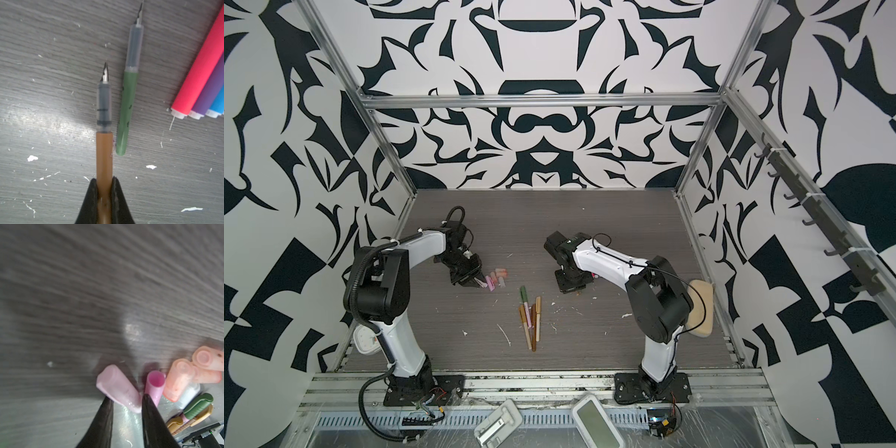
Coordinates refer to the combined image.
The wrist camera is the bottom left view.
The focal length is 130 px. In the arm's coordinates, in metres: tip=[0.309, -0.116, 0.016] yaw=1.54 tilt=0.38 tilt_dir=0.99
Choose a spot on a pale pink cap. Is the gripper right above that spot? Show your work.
Pale pink cap: pixel (116, 387)
Spot straight below the gripper: (125, 403)
Gap right in the image ≈ -0.007 m
Gap up in the image ≈ 0.025 m
Image right, in the arm's axes = (cos(yaw), sin(yaw)) = (cos(1.54), sin(1.54)) = (0.031, 1.000)
Image up, in the arm's axes = (-sin(yaw), cos(yaw)) = (-1.000, 0.031)
Move = gap right × image right + gap up × image up = -0.007 × (0.031, 1.000) + 0.025 × (-1.000, 0.031) = (-0.025, -0.006) m
New position = tip + move = (0.309, -0.116) + (-0.025, -0.006) = (0.284, -0.122) m
Length of the move = √((-0.025)² + (-0.006)²) = 0.026 m
Lined up (within 0.02 m)? 0.026 ≥ 0.02, so no
